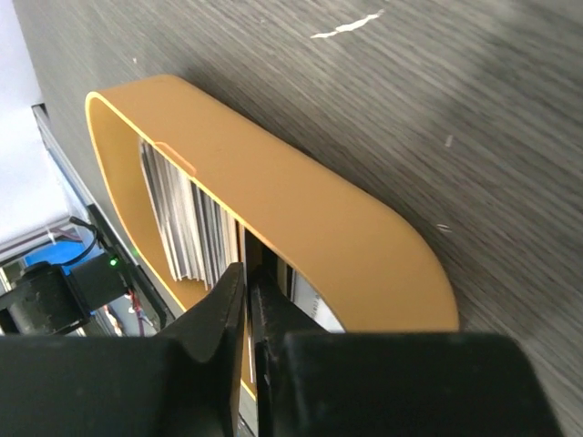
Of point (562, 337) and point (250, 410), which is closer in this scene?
point (562, 337)

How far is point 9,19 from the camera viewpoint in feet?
1.59

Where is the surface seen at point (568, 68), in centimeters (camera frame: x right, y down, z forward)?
(5.0, -2.7, 7.7)

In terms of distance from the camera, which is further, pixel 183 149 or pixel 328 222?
pixel 183 149

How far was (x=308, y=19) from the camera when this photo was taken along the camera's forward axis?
116 millimetres

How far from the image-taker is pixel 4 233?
2.335 ft

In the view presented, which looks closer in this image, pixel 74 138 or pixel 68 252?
pixel 74 138

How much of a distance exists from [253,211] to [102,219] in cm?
46.7

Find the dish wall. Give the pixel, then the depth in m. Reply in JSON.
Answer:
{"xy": [310, 209], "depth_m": 0.112}

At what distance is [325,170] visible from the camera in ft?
0.42

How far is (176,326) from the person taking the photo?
8.4 centimetres

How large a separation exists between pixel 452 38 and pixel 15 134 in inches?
27.77

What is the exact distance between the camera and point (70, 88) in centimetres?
36.1

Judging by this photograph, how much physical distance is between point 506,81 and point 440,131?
0.74 inches

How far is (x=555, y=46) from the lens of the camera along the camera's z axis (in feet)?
0.25

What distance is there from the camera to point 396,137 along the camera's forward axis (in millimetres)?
111

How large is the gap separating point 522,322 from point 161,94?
0.15m

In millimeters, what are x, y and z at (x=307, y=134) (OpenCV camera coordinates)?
(5, -29, 138)
